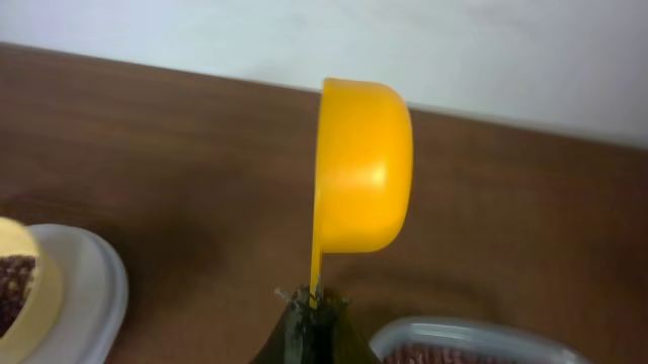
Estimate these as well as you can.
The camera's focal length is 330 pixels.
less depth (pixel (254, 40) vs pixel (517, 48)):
pixel (517, 48)
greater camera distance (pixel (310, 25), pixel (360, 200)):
pixel (310, 25)
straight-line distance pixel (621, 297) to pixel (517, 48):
267 millimetres
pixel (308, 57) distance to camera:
411 millimetres
